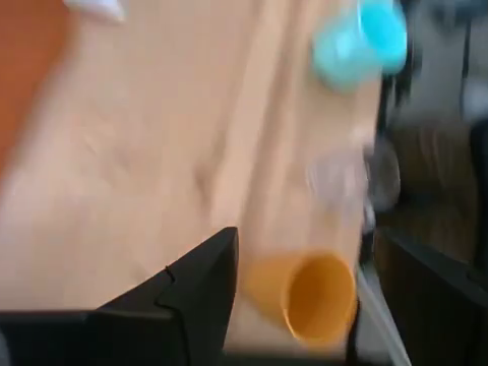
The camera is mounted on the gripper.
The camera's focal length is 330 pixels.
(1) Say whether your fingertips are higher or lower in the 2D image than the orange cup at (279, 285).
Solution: higher
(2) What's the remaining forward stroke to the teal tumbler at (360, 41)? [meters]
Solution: 0.295
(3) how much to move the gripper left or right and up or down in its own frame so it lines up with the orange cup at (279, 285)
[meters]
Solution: 0.010 left, then 0.114 down
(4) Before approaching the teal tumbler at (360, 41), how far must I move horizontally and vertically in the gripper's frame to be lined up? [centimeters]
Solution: 7.9 right, then 8.2 up
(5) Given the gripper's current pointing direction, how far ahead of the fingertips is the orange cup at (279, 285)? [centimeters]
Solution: 13.0
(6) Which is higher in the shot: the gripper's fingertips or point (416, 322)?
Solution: the gripper's fingertips
